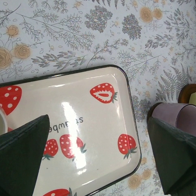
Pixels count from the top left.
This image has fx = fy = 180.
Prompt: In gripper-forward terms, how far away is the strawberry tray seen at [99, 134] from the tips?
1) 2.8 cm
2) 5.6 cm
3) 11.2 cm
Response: 3

